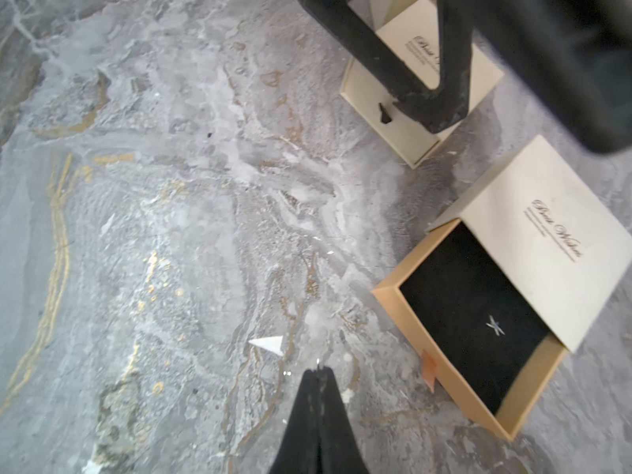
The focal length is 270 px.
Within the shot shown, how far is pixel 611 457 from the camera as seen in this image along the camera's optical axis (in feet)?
0.56

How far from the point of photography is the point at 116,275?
0.484 ft

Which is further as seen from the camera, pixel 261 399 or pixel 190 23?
pixel 190 23

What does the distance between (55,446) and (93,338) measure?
45 millimetres

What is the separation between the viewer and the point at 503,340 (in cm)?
15.1

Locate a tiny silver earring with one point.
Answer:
(318, 361)

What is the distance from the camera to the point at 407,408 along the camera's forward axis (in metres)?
0.16

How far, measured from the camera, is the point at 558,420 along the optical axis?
169 mm

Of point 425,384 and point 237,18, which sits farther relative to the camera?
point 237,18

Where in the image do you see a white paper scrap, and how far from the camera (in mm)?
(269,344), 152 mm

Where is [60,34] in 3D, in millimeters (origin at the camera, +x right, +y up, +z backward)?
(-168, 124, -175)

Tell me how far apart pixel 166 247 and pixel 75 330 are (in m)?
0.06

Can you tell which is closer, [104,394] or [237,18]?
[104,394]

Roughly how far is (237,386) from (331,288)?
0.07 m

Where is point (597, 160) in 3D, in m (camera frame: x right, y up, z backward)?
(0.248, 0.062, -0.228)

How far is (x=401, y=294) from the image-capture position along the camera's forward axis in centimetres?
13.3

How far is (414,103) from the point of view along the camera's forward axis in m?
0.10

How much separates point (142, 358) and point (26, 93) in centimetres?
16.7

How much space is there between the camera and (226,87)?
186 millimetres
